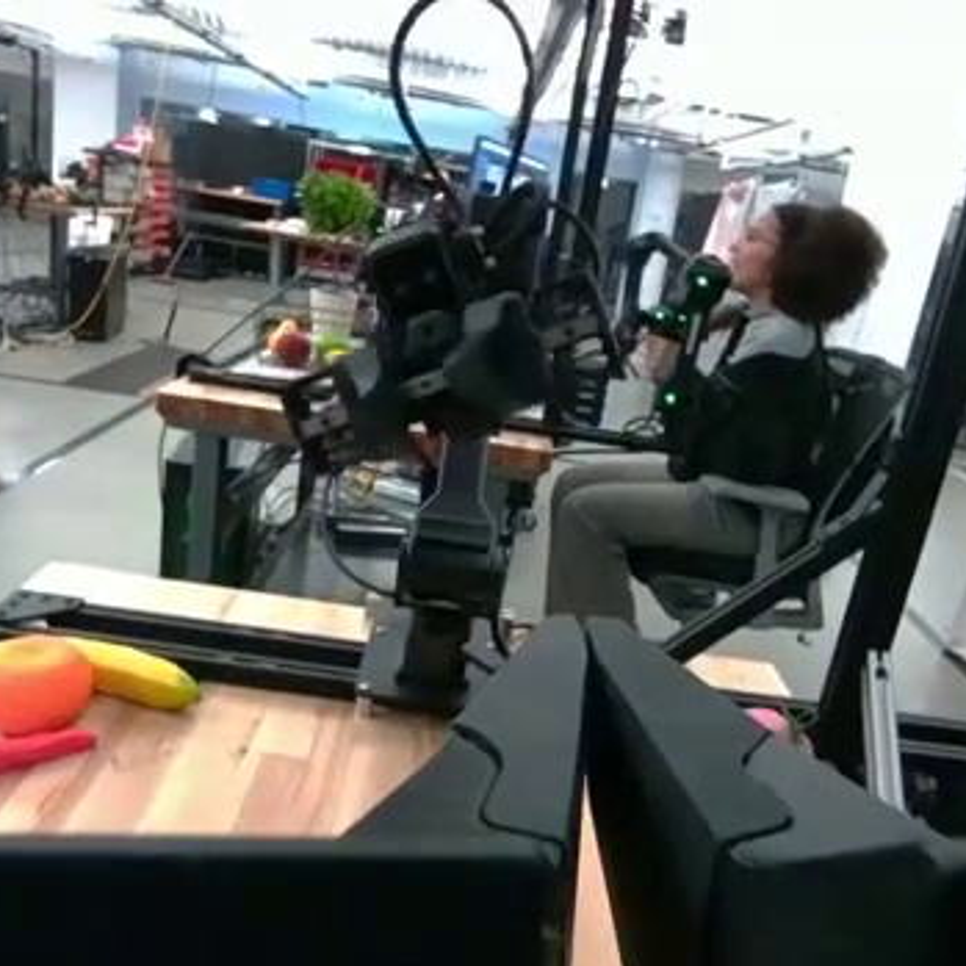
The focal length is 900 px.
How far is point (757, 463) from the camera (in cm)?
192.0
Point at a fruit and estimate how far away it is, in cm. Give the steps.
Pixel: (137, 676)
Endpoints: (91, 663), (197, 695)
Apparent size = sqrt((197 - 91)^2 + (695 - 663)^2) = 111 px
Real size: about 8.3 cm
Distance from the camera = focal length * real size / apparent size = 900 * 8.3 / 111 = 67.3 cm
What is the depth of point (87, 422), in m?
3.958
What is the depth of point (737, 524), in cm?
196.7
